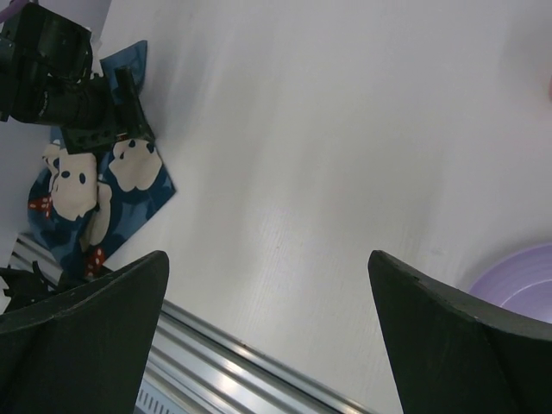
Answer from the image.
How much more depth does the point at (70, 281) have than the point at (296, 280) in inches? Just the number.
7.5
